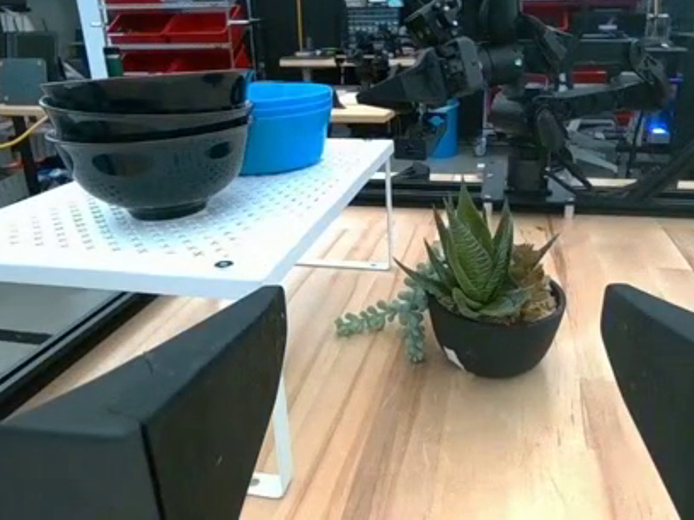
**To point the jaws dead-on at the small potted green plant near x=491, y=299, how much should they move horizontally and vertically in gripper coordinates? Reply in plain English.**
Aligning the claw with the small potted green plant near x=491, y=299 in the gripper frame takes 2.0 in to the right and 4.9 in down.

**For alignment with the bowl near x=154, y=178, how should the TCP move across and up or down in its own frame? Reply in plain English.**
The alignment correction needed for the bowl near x=154, y=178 in the gripper's own frame is 5.8 in to the left and 1.1 in down.

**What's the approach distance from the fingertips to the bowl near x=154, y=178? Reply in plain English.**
Approximately 7.8 in.

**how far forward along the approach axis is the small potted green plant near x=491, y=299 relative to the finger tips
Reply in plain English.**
The small potted green plant near x=491, y=299 is 9.5 in ahead.

